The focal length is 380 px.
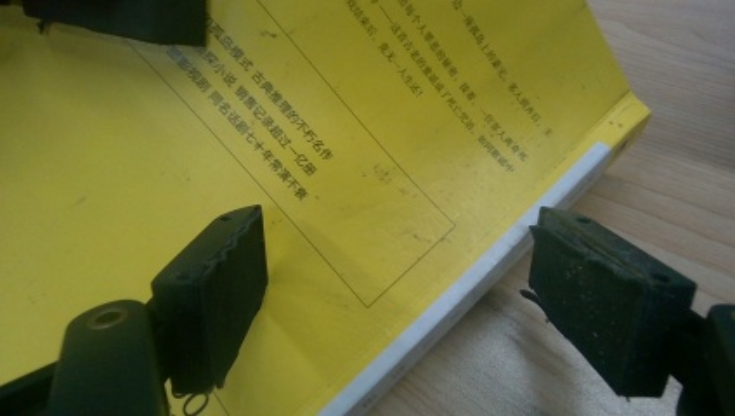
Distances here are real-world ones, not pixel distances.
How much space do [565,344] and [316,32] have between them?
0.359 feet

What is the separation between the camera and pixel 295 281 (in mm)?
92

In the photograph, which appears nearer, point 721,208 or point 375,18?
point 375,18

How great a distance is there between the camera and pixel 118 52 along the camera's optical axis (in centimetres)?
9.9

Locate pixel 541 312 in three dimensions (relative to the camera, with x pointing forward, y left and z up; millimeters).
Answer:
(113, -53, -32)

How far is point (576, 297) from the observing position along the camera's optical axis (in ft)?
0.231

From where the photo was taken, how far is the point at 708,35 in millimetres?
171

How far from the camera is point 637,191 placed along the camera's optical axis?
131 millimetres

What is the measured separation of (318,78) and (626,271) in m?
0.077

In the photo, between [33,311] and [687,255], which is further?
[687,255]

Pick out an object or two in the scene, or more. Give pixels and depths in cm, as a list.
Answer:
- yellow cover (347, 130): 9.7 cm

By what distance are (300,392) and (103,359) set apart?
0.046 m

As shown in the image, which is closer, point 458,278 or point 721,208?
point 458,278

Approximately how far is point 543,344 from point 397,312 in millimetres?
48

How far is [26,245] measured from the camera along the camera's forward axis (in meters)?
0.088

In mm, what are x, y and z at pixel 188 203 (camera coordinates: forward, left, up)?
(93, 44, 1)

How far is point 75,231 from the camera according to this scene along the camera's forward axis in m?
0.089

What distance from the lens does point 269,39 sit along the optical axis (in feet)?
0.337
